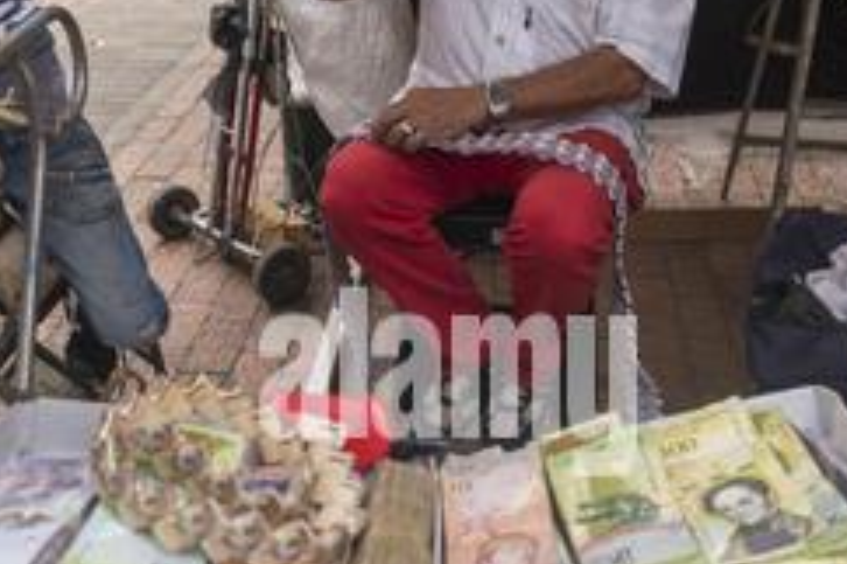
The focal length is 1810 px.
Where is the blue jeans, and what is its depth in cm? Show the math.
Position in the image: (89, 232)
Edges: (22, 134), (152, 345)
Span in pixels = sqrt((152 - 22)^2 + (345 - 134)^2) = 248 px
Physical span: about 39.6 cm
Distance from the camera = focal length * physical span / span in pixels = 1810 * 39.6 / 248 = 289.0 cm
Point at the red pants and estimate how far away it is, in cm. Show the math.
Position in the image: (442, 183)
Edges: (323, 211), (610, 236)
Span in pixels = sqrt((610 - 323)^2 + (236 - 211)^2) = 288 px
Physical span: about 45.0 cm
Distance from the camera = focal length * physical span / span in pixels = 1810 * 45.0 / 288 = 282.8 cm
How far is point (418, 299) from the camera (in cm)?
289.4
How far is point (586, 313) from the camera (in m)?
2.836
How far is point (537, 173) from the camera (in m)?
2.787
